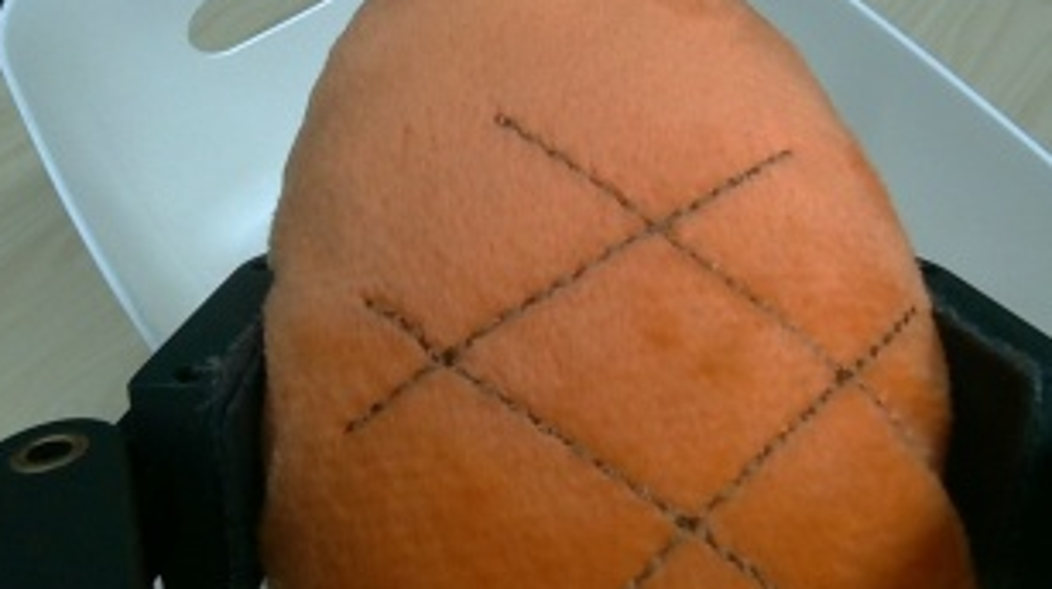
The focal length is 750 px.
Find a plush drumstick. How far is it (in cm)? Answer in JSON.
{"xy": [615, 330], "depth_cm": 6.1}
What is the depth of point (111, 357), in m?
0.296
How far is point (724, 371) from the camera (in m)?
0.061
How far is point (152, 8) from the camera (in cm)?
23.0
